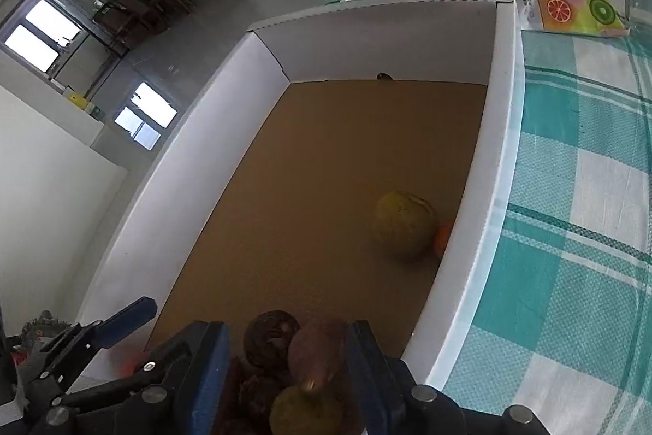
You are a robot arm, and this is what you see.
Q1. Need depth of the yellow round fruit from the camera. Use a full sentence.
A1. From where the picture was taken, the yellow round fruit is about 9.0 inches away.

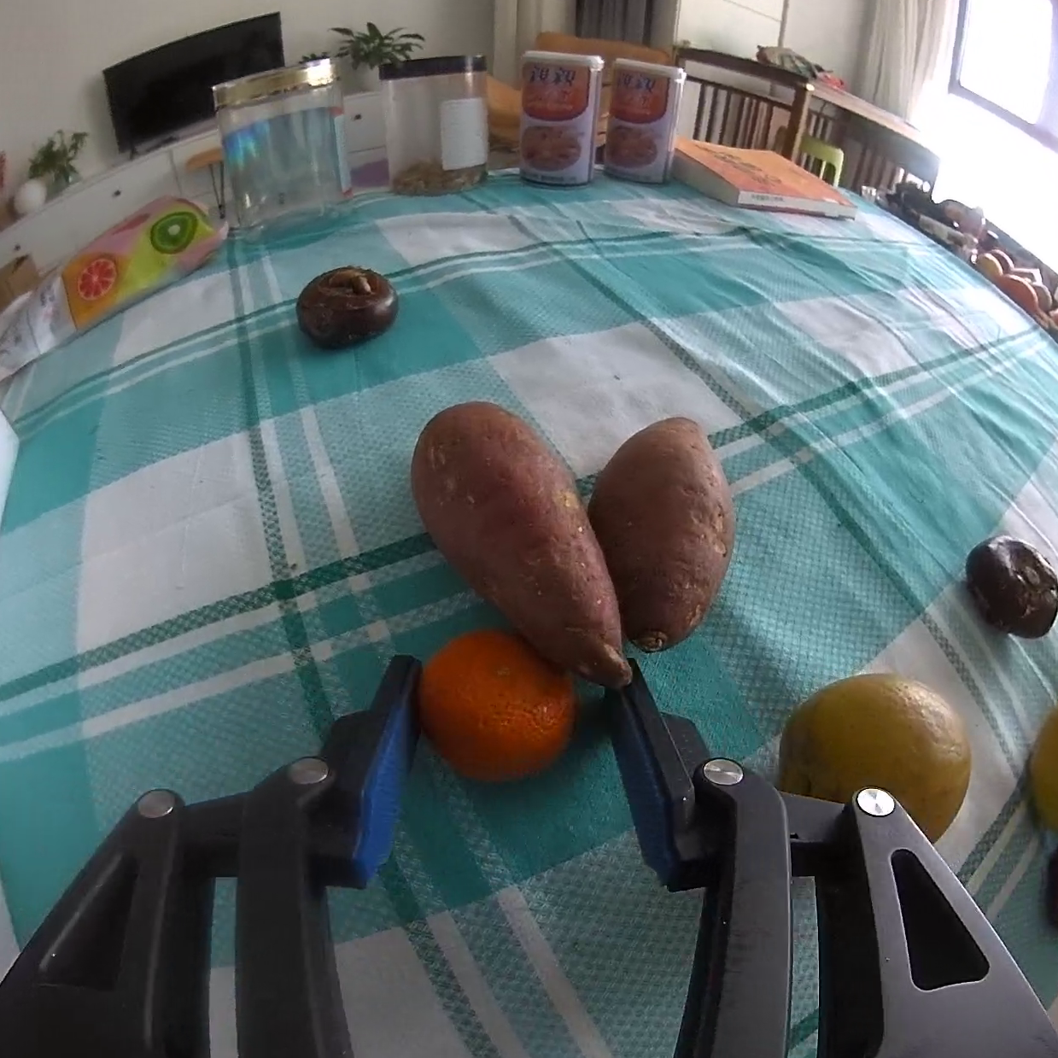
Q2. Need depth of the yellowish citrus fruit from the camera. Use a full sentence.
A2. From where the picture was taken, the yellowish citrus fruit is about 3.0 inches away.

